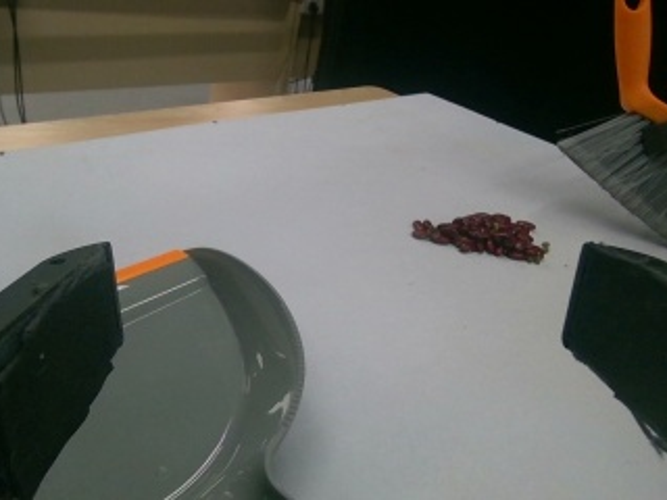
Seen from the camera, the spot at (190, 138) lies at a depth of 43 cm.
The depth at the spot at (472, 415) is 22 cm.
The spot at (261, 438) and the spot at (472, 415) sit about 11 cm from each other.
The photo places the spot at (211, 286) at a depth of 25 cm.
